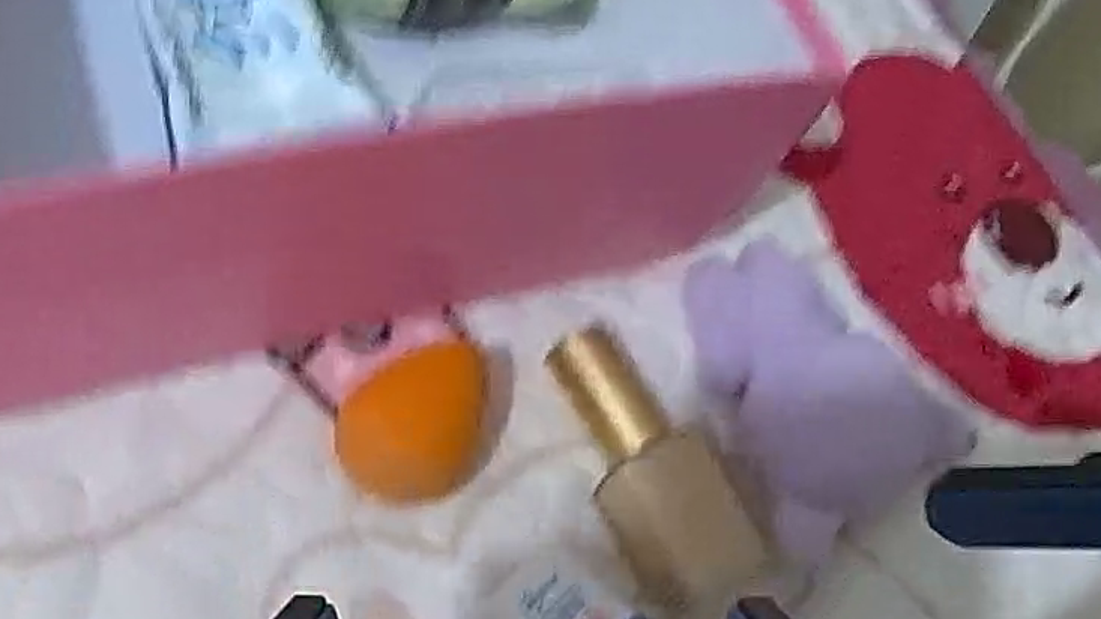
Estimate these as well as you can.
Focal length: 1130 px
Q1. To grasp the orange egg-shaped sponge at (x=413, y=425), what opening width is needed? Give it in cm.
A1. Probably around 4.3 cm.

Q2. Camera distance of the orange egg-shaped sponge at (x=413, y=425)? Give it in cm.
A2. It's about 31.6 cm away.

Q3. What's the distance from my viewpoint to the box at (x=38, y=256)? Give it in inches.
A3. I'd estimate 9.5 in.

